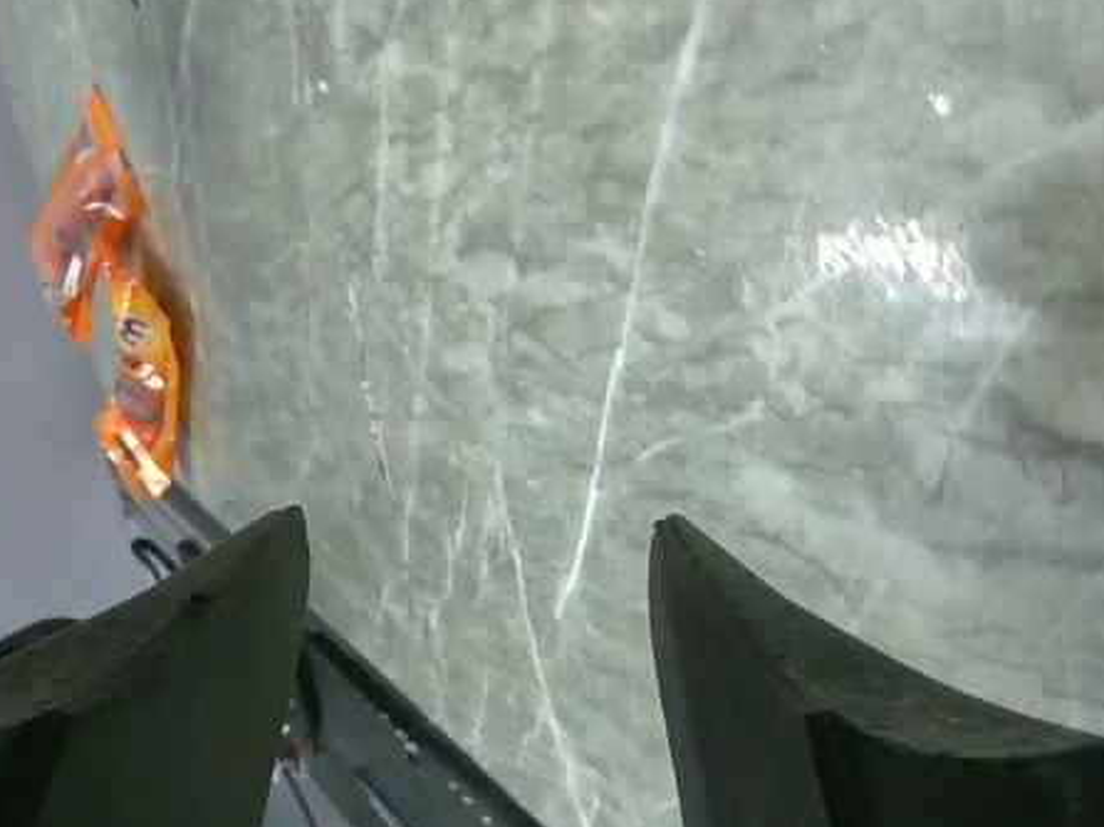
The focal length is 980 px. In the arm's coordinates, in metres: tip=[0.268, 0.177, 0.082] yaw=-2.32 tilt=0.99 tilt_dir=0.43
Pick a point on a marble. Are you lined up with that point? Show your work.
Marble: at (798, 186)
Spot straight below the gripper: (789, 398)
Error right in the image ~ -0.005 m
Error up in the image ~ 0.039 m
Image right, in the arm's axes = (cos(yaw), sin(yaw)) = (cos(-2.32), sin(-2.32)) = (-0.681, -0.732)
Image up, in the arm's axes = (-sin(yaw), cos(yaw)) = (0.732, -0.681)
Move = error right * image right + error up * image up = -0.005 * (-0.681, -0.732) + 0.039 * (0.732, -0.681) = (0.032, -0.023) m
New position = tip + move = (0.268, 0.177) + (0.032, -0.023) = (0.300, 0.154) m
Length of the move = sqrt(0.032**2 + (-0.023)**2) = 0.039 m
Lined up (within 0.02 m)? 0.039 >= 0.02, so no
